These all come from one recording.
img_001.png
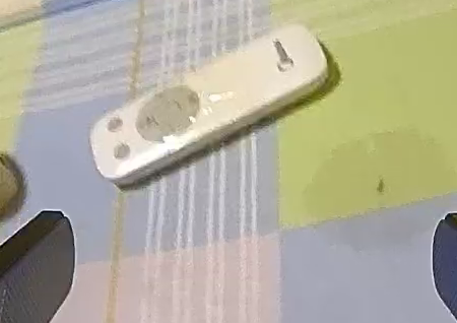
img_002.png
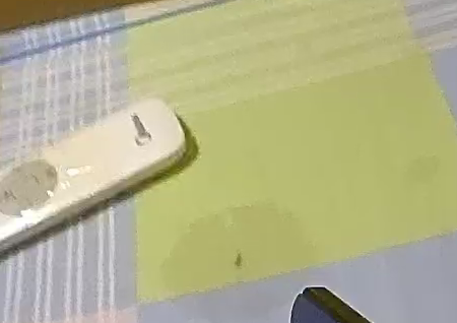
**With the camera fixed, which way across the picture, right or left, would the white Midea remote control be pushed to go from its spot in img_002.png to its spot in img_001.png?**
Right

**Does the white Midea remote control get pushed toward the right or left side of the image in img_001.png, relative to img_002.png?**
Right

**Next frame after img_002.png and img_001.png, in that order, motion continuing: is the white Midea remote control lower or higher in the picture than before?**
Higher

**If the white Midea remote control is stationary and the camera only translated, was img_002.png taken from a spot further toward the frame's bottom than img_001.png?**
No

